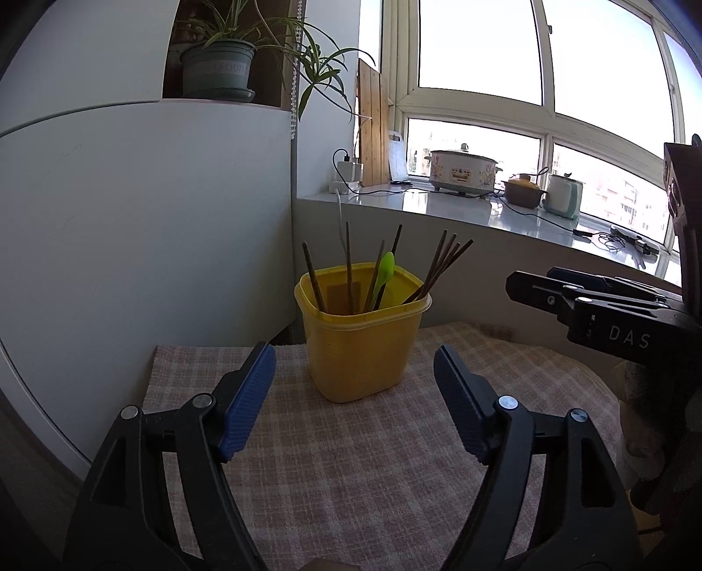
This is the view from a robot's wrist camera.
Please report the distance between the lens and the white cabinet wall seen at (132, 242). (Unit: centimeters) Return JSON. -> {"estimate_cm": 25.6}
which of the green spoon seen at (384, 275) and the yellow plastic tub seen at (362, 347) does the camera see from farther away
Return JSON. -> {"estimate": "green spoon"}
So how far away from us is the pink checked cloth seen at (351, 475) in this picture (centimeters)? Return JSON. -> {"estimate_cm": 21.2}
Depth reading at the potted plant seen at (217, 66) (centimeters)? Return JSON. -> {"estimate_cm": 28.5}
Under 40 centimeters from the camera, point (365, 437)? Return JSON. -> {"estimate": true}
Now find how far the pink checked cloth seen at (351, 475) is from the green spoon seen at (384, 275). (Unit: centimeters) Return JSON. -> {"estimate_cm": 23.5}
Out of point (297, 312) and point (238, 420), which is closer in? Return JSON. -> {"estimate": "point (238, 420)"}
